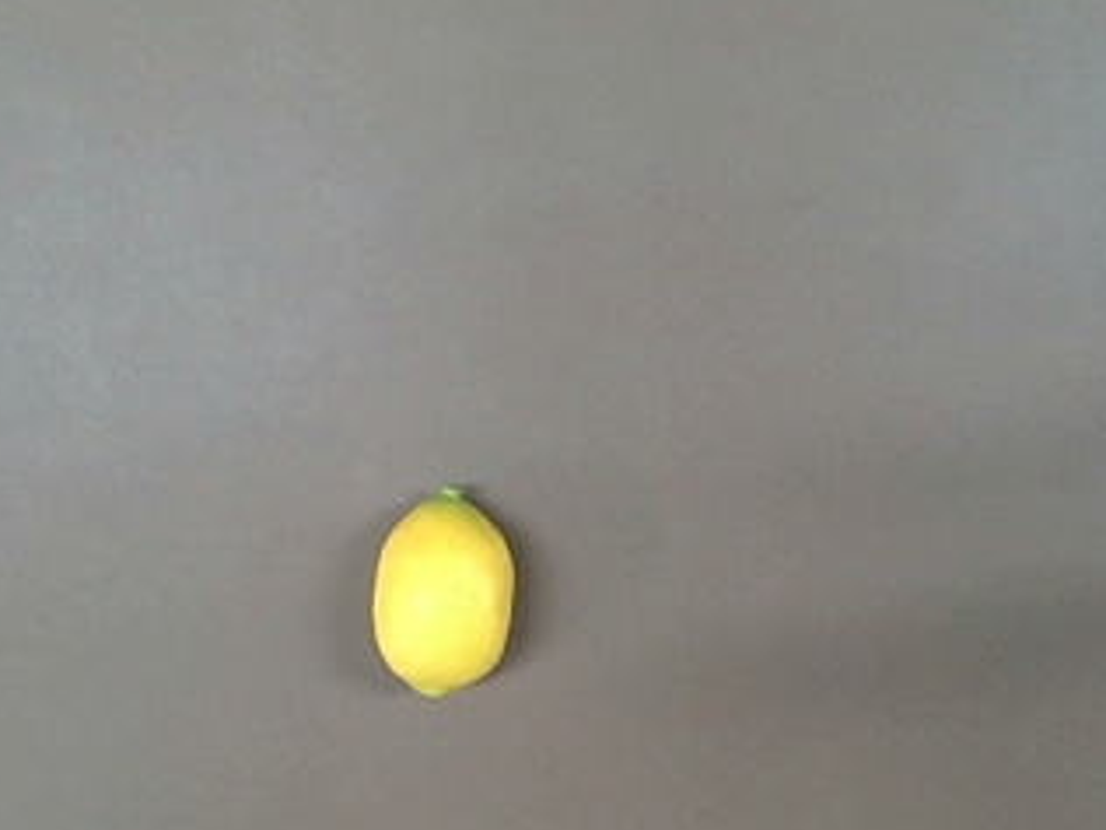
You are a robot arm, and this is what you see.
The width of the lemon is 61 millimeters.
